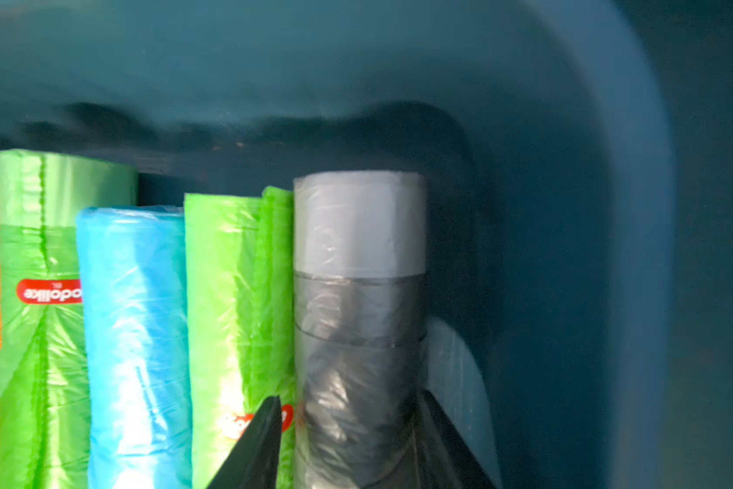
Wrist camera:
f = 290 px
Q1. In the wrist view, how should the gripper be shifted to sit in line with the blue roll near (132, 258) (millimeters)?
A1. 71 left, 43 up

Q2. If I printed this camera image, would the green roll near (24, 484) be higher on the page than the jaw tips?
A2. No

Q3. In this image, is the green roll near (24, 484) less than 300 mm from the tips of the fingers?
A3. Yes

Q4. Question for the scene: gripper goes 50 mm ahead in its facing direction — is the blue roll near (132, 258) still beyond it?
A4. No

